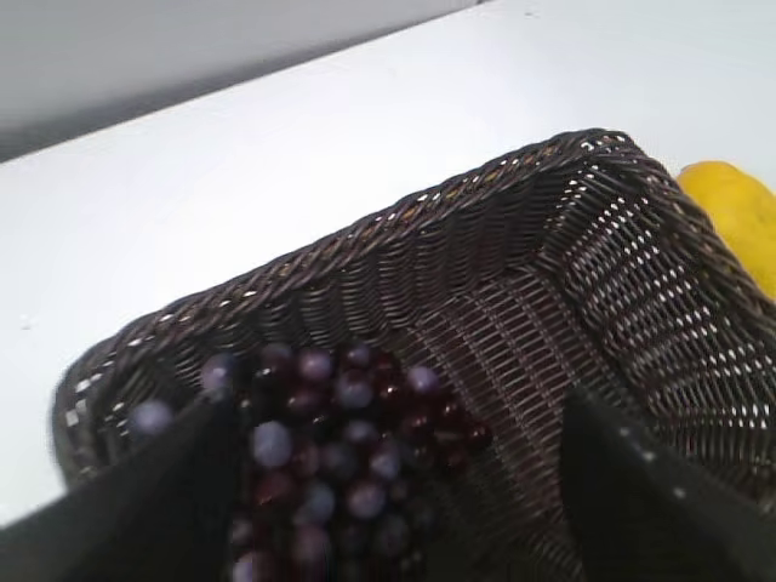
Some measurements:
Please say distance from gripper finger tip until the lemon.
33.3 centimetres from the fingertips.

